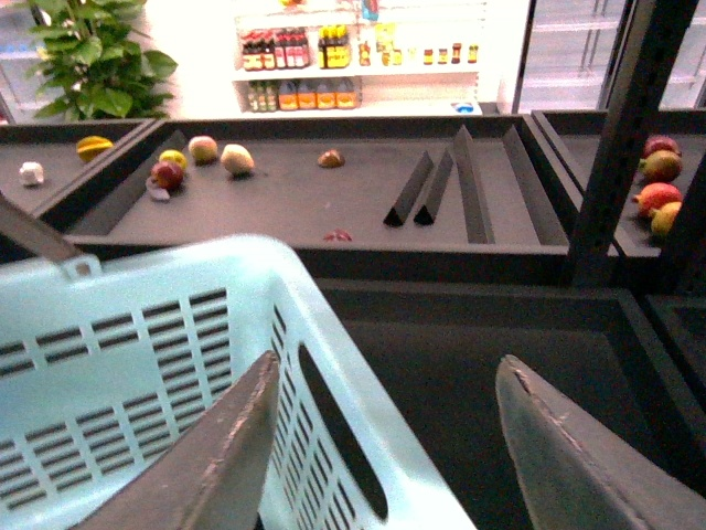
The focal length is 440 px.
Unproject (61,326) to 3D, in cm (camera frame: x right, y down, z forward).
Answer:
(-17.7, 3.4, 26.4)

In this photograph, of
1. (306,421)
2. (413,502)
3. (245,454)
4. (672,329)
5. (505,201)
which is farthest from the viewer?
(505,201)

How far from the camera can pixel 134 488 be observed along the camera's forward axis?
0.199ft

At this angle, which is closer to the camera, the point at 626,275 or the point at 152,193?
the point at 626,275

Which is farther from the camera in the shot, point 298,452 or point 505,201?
point 505,201

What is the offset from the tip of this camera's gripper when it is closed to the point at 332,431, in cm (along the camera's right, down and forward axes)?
(-2.0, 7.2, 15.7)

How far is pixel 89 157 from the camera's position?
1.34 meters

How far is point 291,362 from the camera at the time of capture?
28.4 centimetres

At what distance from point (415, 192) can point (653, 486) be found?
40.82 inches

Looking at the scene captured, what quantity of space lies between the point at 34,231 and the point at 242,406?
22.6 cm

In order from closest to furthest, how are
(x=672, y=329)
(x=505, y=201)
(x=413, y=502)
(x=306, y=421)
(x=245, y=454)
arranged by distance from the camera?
(x=245, y=454) < (x=413, y=502) < (x=306, y=421) < (x=672, y=329) < (x=505, y=201)

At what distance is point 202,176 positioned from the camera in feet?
4.09

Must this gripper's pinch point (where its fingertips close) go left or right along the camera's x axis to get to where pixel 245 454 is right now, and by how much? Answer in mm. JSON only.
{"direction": "left", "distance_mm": 26}

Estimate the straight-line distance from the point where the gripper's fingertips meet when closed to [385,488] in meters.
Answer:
0.12

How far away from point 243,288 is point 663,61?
52.6 centimetres

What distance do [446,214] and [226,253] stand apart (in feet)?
2.60

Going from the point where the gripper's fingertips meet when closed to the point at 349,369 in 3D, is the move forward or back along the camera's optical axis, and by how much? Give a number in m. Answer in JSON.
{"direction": "forward", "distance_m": 0.127}

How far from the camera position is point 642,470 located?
0.07m

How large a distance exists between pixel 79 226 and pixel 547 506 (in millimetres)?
1157

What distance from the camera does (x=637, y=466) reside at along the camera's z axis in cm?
6.6

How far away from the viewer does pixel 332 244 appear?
0.81 meters

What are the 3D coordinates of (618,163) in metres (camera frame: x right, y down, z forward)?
(0.345, -0.138, 0.567)

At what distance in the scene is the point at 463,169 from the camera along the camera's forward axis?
1.17m

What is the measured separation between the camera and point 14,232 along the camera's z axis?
9.12 inches

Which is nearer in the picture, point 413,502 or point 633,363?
point 413,502

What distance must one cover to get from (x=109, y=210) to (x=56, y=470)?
90.7cm

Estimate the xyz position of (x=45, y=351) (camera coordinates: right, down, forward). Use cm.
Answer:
(-18.9, 5.0, 26.7)
